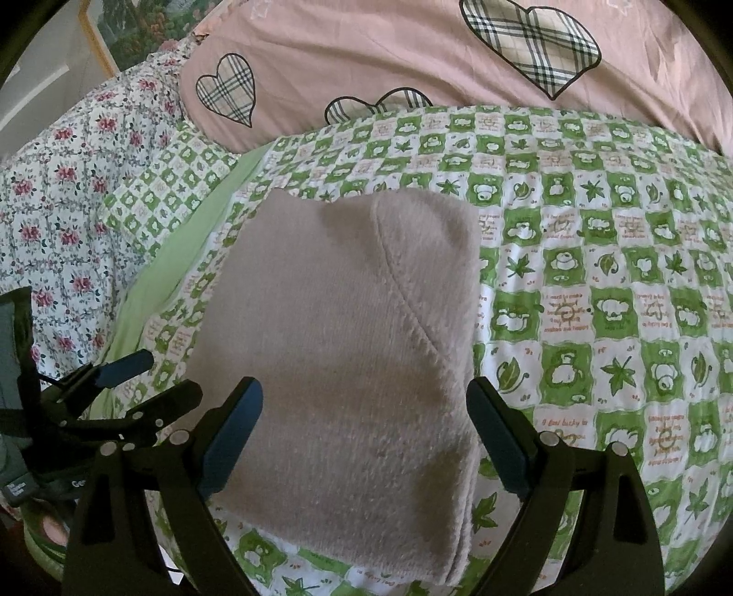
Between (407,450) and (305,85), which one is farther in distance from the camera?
(305,85)

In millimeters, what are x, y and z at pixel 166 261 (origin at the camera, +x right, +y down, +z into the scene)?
(-404, -85, 470)

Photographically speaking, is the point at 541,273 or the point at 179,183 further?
the point at 179,183

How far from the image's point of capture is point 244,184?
479 millimetres

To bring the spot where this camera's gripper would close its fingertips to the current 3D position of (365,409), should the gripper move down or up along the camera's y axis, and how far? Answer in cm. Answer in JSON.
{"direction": "down", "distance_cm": 2.2}

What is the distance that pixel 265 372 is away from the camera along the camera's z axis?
0.174 meters

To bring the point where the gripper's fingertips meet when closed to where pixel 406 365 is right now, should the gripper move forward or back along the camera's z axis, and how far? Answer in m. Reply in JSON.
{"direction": "forward", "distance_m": 0.025}

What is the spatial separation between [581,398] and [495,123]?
0.355m

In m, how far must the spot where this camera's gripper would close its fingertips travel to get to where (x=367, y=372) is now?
0.029

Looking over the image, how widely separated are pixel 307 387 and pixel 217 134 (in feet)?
2.363

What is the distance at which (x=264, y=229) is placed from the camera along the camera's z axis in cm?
27.5

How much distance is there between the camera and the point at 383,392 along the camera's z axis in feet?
0.492

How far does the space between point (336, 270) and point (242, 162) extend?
546 millimetres

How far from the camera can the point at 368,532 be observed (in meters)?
0.111

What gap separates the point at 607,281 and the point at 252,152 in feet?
2.259

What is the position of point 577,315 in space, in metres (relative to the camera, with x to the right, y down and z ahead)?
(0.158, 0.009, 0.166)

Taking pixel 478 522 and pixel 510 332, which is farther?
pixel 510 332

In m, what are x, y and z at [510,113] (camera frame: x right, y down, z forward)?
(0.211, -0.275, 0.300)

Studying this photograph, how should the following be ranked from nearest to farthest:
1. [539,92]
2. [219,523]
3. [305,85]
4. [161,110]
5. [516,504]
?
[516,504] → [219,523] → [539,92] → [305,85] → [161,110]

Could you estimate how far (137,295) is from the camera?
1.457 ft

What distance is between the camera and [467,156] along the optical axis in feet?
0.976

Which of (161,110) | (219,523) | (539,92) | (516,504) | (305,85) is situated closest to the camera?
(516,504)

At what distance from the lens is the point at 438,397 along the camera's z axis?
0.455ft

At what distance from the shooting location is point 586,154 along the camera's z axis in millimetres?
220

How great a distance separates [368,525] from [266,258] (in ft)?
0.704

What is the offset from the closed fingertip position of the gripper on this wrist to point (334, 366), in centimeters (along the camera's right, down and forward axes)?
(-1.9, 0.1, 3.6)

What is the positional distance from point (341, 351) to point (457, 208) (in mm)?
147
